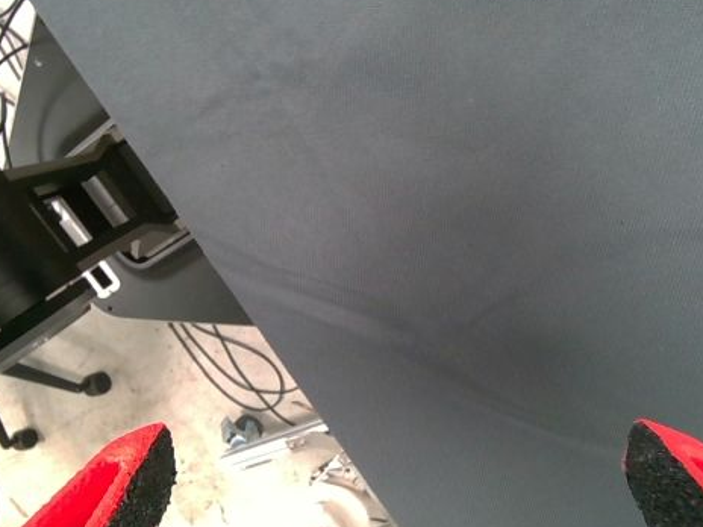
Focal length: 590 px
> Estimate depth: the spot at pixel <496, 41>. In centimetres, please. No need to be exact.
19cm.
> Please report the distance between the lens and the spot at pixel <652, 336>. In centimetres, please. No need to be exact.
21cm.
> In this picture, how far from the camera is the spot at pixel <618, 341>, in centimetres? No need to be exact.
21cm.
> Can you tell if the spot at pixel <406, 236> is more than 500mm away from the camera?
No.
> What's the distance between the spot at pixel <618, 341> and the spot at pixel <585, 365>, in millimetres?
15mm.
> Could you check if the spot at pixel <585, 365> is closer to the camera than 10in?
Yes.
